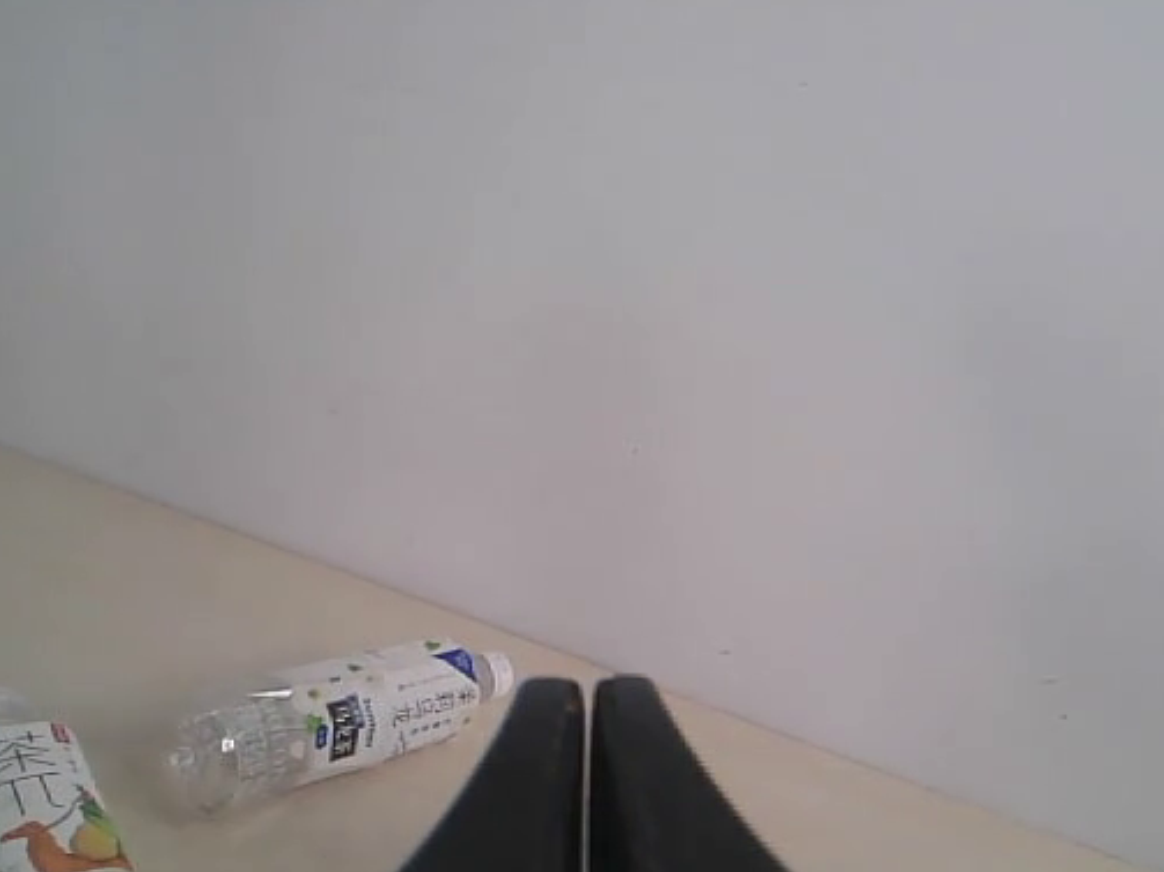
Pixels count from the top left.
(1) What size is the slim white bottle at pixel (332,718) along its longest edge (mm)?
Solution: 214 mm
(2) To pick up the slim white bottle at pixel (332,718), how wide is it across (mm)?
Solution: 61 mm
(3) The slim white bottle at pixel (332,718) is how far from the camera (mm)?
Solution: 610 mm
